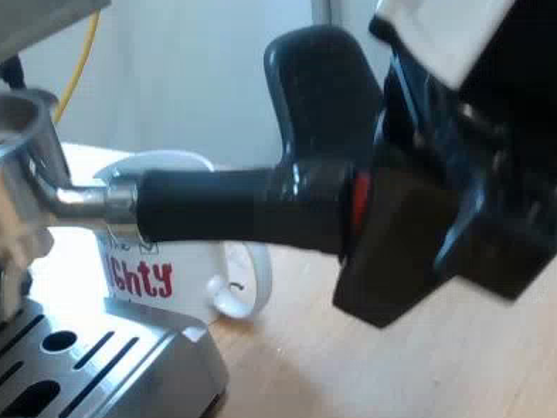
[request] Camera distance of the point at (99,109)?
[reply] About 60.6 in.
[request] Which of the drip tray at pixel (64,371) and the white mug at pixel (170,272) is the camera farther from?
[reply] The white mug.
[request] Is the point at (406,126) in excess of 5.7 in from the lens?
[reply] Yes.
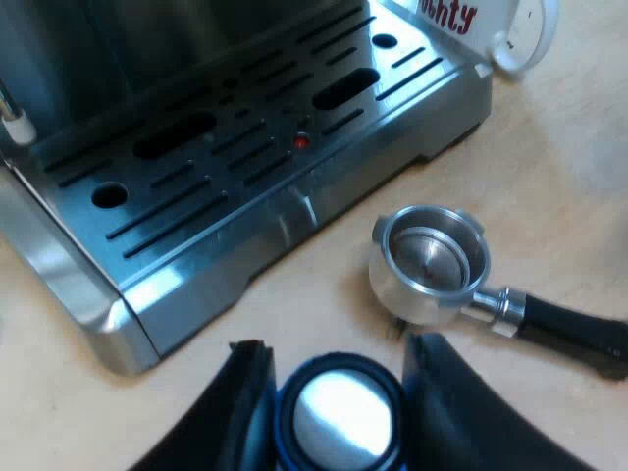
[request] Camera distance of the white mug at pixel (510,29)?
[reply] About 19.3 in.
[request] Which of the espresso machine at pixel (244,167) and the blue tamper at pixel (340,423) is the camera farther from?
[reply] The espresso machine.
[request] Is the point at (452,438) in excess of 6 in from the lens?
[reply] No.
